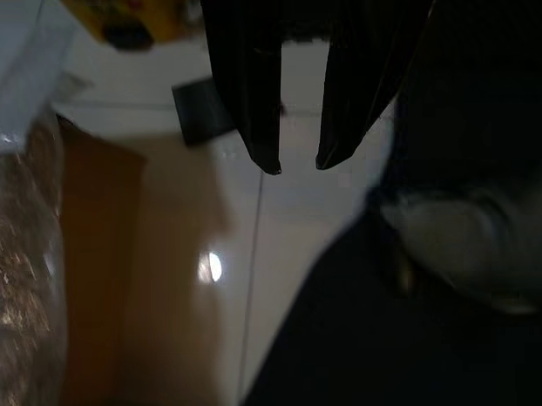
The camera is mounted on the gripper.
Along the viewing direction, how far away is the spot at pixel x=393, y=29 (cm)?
about 6.7 centimeters
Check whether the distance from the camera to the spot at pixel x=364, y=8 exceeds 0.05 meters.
yes
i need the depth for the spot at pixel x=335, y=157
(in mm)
about 103 millimeters
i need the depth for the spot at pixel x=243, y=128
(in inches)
about 3.5 inches
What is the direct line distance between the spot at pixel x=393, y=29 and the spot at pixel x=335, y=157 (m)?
about 0.041 meters
